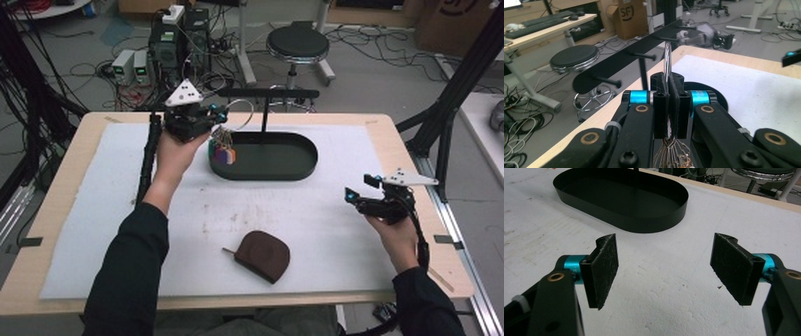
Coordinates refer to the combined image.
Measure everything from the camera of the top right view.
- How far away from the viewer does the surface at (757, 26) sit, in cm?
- approximately 241.3 centimeters
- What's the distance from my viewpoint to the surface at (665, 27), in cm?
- approximately 26.5 centimeters
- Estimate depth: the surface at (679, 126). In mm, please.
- approximately 84 millimeters
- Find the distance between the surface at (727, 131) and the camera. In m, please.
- approximately 0.057 meters
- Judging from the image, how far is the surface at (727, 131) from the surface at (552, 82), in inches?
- approximately 78.2 inches
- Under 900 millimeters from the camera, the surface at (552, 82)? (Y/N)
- N
